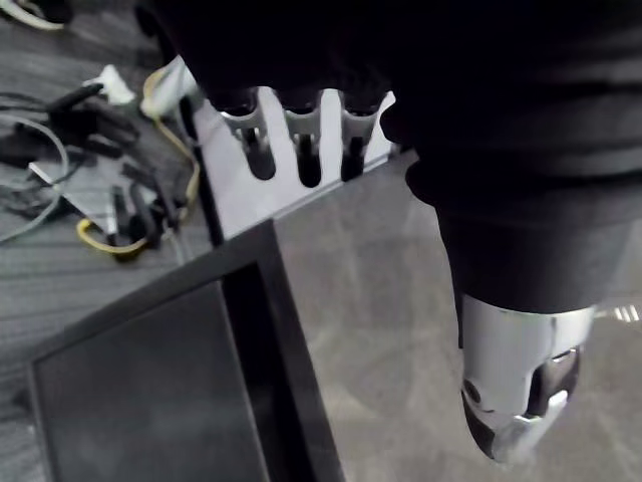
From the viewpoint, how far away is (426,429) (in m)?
0.101

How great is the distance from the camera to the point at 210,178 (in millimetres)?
843

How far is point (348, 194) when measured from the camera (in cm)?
11.1

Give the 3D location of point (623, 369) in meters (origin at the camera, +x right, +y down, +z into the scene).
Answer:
(0.075, 0.030, 0.075)

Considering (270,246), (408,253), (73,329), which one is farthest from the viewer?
(73,329)

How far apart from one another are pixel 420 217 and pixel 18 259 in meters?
0.699

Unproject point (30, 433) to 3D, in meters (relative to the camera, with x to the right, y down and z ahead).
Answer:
(-0.463, 0.282, 0.457)

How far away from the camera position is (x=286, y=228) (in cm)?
12.7

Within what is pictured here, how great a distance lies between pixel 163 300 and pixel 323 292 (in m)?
0.111

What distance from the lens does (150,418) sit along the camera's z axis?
0.618ft

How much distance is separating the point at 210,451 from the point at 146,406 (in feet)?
0.198

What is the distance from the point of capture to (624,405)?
7.5 centimetres

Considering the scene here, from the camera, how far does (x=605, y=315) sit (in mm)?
76

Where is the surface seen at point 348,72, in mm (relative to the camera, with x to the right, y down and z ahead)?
(4, -35, 59)

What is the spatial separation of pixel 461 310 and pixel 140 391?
0.689 feet

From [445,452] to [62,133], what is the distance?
32.10 inches

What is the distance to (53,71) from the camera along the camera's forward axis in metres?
0.649

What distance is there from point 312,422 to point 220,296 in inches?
2.83

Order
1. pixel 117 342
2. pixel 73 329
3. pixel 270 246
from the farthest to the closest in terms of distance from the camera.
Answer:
pixel 73 329 > pixel 117 342 > pixel 270 246

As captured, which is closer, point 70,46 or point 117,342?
point 117,342

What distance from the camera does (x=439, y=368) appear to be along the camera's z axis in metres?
0.098

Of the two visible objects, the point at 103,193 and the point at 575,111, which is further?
the point at 103,193

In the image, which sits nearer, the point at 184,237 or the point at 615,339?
the point at 615,339
